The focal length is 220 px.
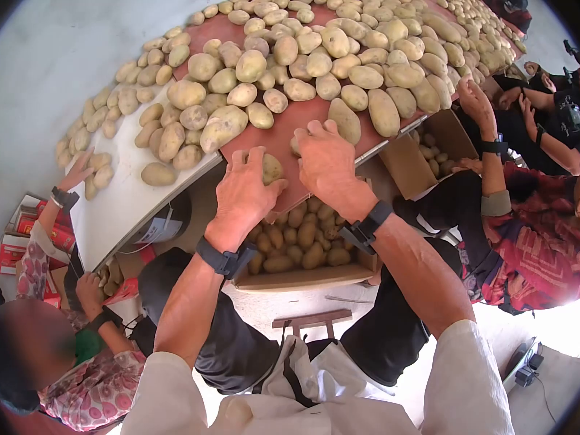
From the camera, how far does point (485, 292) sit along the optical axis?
450 millimetres

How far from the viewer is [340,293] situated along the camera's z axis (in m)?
0.791

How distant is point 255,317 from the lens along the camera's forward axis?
32.04 inches

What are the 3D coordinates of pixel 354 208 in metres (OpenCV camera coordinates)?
(0.085, -0.012, 0.284)

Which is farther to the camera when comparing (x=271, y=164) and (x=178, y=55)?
(x=178, y=55)

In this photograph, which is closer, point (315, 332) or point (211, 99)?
point (211, 99)

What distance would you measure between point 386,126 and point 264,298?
716 mm

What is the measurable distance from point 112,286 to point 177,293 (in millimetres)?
613

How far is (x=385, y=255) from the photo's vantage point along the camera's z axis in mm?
277

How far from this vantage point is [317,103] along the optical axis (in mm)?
448

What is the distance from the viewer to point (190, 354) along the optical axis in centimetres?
27.3

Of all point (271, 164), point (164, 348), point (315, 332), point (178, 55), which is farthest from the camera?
point (315, 332)

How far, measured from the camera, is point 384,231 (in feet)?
0.877

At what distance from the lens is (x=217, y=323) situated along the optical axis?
1.200 ft

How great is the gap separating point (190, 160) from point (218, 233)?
0.733 feet

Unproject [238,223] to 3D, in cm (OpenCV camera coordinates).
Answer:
(-7.0, 0.8, 29.8)

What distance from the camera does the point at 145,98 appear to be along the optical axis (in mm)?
460

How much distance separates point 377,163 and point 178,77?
0.762 metres

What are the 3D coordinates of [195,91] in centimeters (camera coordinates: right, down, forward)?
(-18.9, -25.7, 36.9)

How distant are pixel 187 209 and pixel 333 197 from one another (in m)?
0.699

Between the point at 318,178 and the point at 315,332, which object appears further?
the point at 315,332

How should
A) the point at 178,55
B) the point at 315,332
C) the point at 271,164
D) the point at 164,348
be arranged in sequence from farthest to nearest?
the point at 315,332 → the point at 178,55 → the point at 271,164 → the point at 164,348

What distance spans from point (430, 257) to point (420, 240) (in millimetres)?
28
